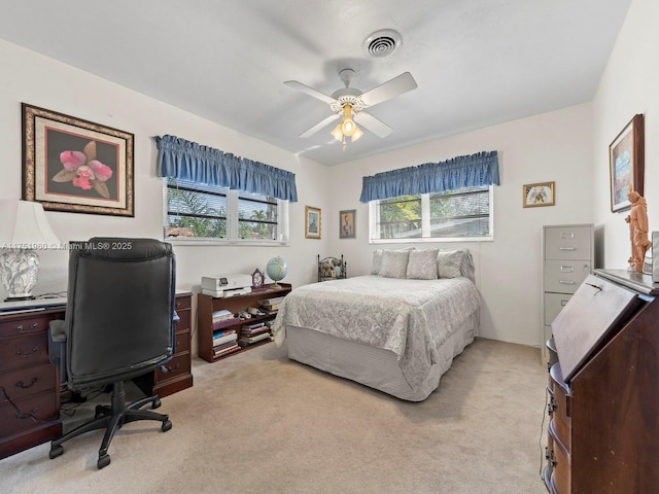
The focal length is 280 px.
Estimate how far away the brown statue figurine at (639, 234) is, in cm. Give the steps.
Endpoints: (631, 186), (639, 272)
Physical span ≈ 38.0 cm
Span in pixels = √((639 - 631)² + (272 - 186)²) = 86 px
Distance = focal length · physical span / span in pixels = 280 · 38.0 / 86 = 123.7 cm
